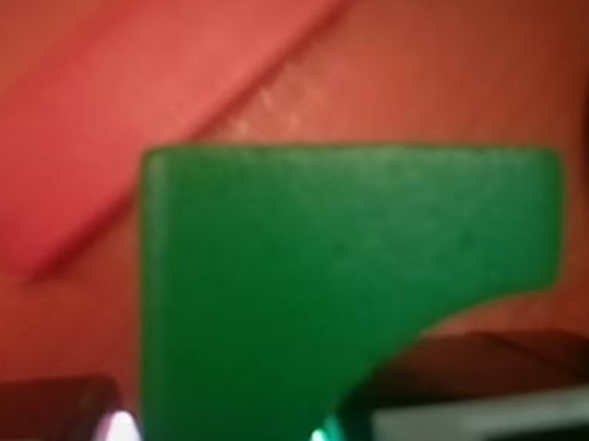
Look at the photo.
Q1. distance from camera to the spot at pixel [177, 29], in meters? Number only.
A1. 0.099

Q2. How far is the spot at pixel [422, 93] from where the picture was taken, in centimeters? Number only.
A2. 12.5

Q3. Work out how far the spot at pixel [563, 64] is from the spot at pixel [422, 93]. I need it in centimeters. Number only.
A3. 4.0

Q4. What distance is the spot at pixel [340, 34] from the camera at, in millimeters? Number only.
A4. 119

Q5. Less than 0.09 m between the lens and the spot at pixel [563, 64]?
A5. no

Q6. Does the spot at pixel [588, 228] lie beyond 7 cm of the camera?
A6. yes

